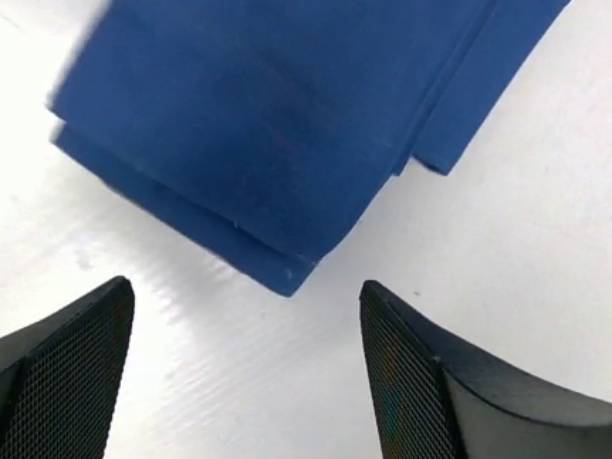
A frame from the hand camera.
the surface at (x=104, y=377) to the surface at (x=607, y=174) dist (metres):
0.278
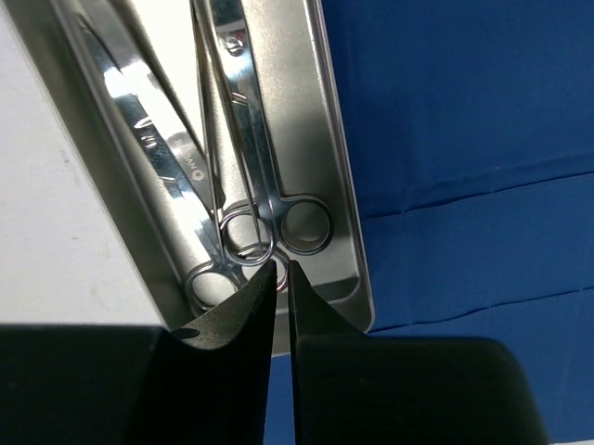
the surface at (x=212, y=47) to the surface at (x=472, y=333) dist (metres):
0.189
